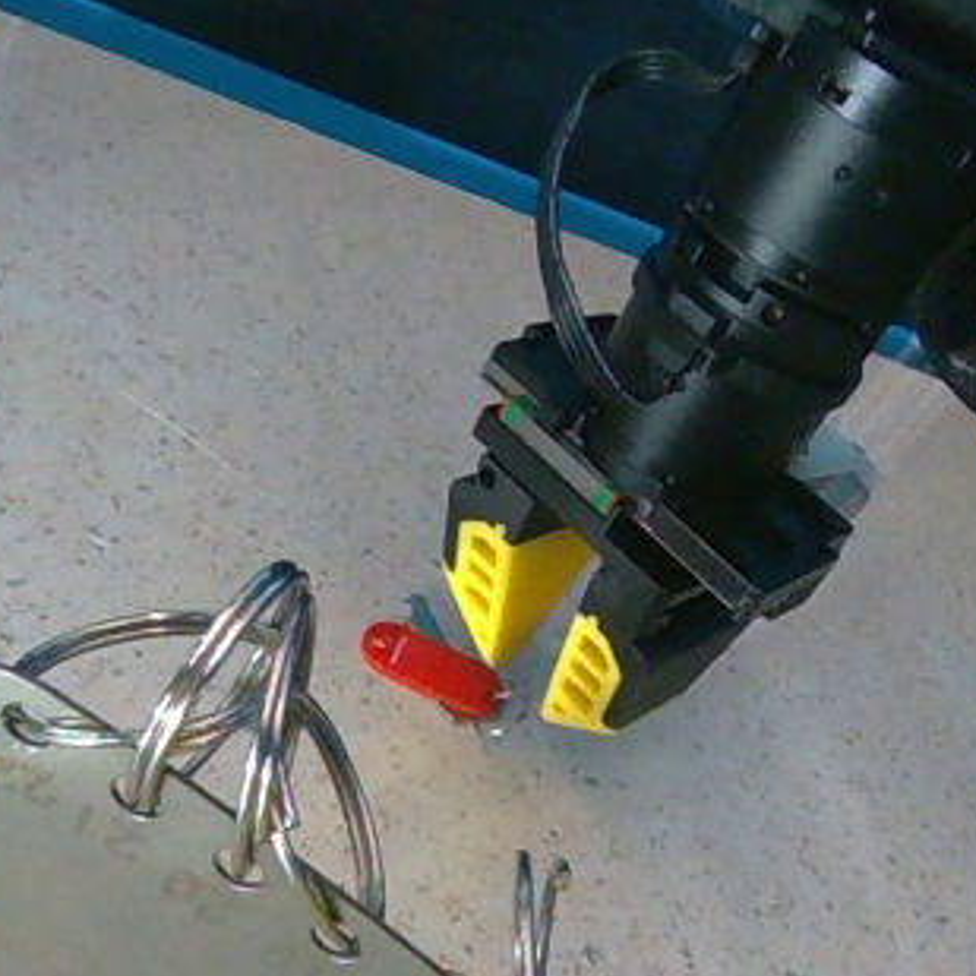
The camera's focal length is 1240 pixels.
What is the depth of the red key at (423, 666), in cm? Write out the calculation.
Real span ~ 4.8 cm
Opposite edges: (361, 635), (500, 705)
Span in the image = sqrt((500 - 361)**2 + (705 - 635)**2) = 156 px
Distance = focal length * real span / span in the image = 1240 * 4.8 / 156 = 38.2 cm
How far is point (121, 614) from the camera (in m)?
0.348
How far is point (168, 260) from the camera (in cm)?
48.3
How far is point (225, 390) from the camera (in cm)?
44.3
